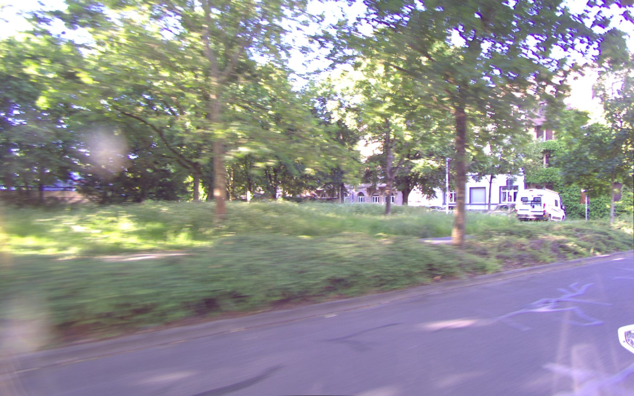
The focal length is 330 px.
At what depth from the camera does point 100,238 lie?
27.7ft

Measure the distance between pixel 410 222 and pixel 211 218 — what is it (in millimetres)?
7987

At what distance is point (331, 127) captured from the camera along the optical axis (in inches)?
503

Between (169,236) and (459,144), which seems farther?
(169,236)

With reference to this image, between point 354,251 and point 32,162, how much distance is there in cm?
2371

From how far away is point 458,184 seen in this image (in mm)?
8717

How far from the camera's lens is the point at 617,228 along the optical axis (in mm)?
12269

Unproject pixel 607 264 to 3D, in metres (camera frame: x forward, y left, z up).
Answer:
(8.49, -7.53, -1.60)

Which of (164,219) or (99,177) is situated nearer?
(164,219)

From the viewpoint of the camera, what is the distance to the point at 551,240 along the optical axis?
9.68 metres

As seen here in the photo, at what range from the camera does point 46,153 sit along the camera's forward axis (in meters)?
19.1

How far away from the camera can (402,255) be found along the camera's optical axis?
19.5ft

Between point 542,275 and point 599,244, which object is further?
point 599,244

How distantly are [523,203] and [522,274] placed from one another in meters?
20.8

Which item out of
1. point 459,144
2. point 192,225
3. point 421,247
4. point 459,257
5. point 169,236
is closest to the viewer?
point 421,247

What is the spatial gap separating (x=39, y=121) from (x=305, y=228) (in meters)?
19.8

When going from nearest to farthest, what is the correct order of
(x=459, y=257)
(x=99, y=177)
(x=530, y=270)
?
(x=459, y=257), (x=530, y=270), (x=99, y=177)

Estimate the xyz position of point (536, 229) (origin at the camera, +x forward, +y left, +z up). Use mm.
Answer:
(10470, -6989, -895)

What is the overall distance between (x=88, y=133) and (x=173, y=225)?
15.8m

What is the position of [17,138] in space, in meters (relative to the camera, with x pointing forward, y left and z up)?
(18.16, 16.87, 3.35)

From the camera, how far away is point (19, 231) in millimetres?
8331

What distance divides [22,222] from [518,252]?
1394 cm

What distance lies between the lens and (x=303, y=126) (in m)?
10.9
